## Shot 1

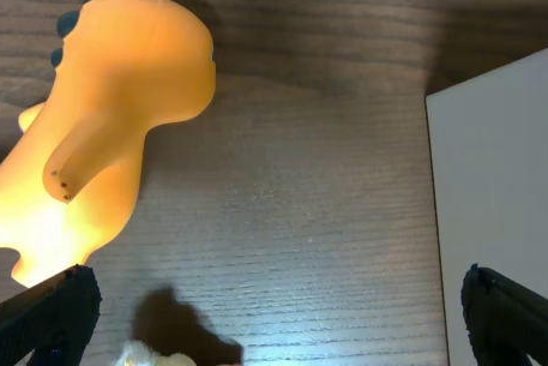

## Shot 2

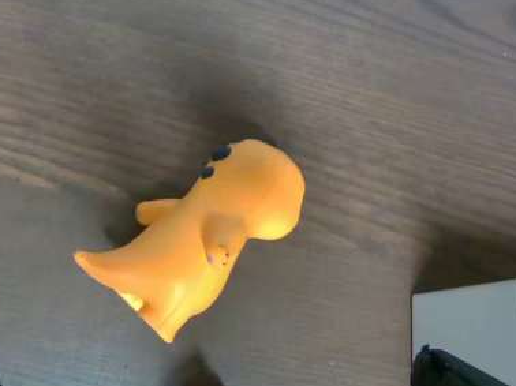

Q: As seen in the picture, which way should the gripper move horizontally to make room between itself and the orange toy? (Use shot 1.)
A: Right.
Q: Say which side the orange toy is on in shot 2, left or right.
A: Left.
